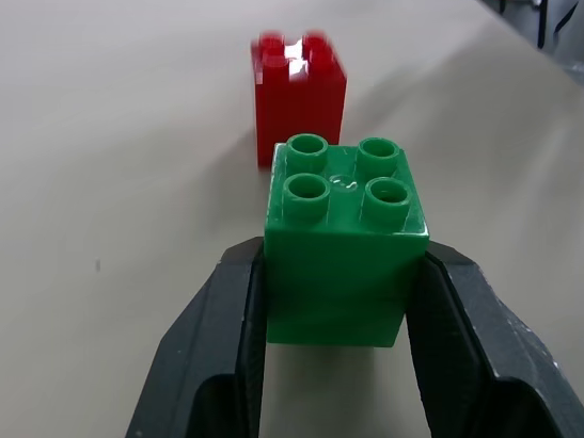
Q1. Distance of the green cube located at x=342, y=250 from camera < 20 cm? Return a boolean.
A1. True

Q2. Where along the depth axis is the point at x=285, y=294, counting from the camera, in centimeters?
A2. 9.5 cm.

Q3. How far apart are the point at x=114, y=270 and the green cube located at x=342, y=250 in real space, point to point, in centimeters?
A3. 7.4 cm.

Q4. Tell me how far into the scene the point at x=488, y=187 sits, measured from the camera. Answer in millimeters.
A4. 153 mm.

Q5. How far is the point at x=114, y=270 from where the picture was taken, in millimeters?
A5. 125 mm.

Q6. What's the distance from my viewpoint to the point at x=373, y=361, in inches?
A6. 3.7 in.

